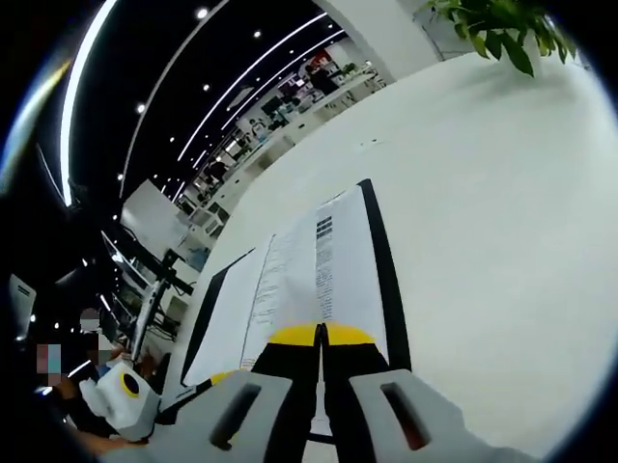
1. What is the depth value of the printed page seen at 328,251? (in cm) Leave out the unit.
23.8
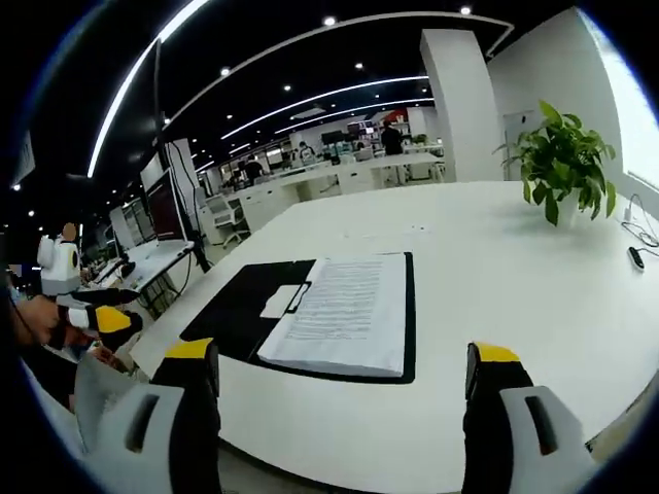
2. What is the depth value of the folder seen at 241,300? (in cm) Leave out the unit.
46.9
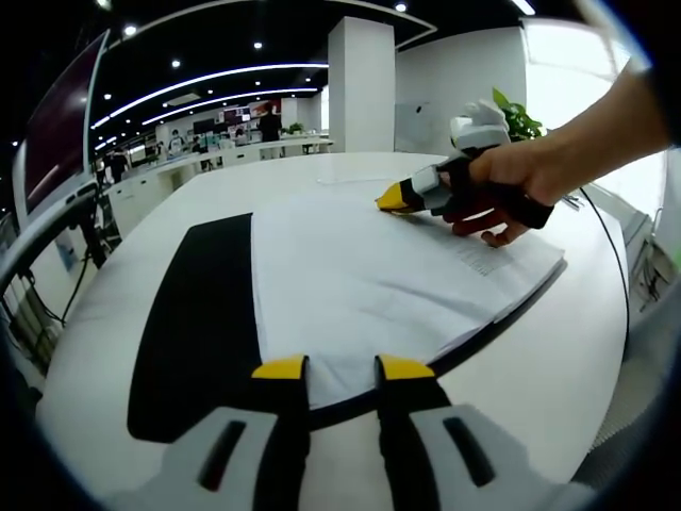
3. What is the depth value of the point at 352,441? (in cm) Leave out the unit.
8.2
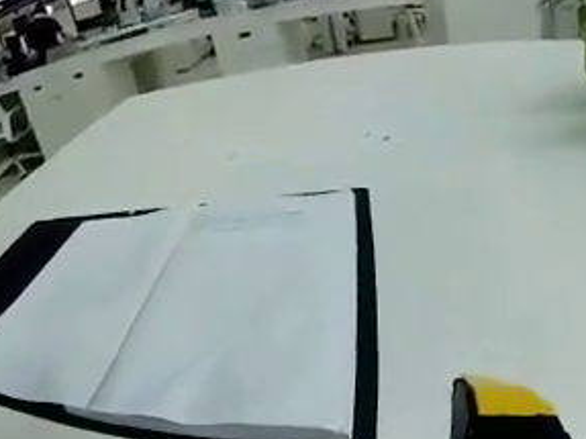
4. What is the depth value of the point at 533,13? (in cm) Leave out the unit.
233.9
